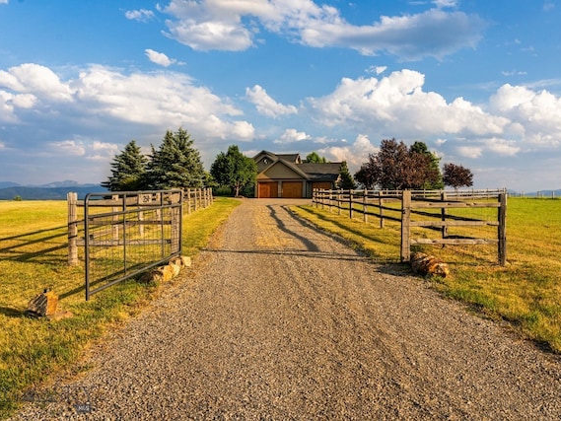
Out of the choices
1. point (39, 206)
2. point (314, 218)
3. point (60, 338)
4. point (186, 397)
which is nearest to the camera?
point (186, 397)

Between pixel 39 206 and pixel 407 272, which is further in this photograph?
pixel 39 206

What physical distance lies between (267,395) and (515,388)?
2436 millimetres

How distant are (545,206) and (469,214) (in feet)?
50.1

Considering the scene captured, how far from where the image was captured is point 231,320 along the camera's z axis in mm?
5802

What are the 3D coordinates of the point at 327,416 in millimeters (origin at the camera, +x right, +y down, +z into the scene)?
(405, 1760, 3381)

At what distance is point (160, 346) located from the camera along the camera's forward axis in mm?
4947

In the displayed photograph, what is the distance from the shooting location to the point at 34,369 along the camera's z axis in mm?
4266

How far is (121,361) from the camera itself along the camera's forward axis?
4537 mm

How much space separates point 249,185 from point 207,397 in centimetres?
5835

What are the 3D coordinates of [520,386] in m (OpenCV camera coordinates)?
(2.39, 1.76, 3.89)

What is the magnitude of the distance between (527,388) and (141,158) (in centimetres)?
5927

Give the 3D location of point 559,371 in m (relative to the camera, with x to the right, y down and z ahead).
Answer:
(3.00, 1.73, 4.18)

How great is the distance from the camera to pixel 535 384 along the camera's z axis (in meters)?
3.94

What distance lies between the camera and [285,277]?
8391 millimetres

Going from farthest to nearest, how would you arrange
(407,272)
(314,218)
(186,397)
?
(314,218), (407,272), (186,397)

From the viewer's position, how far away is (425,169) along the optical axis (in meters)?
59.6

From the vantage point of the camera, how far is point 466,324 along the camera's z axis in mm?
5638

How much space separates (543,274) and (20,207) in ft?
129

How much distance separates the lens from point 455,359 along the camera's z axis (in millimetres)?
4507

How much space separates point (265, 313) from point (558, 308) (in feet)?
15.2

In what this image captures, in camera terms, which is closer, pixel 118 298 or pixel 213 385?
pixel 213 385

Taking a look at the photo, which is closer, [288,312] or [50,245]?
[288,312]
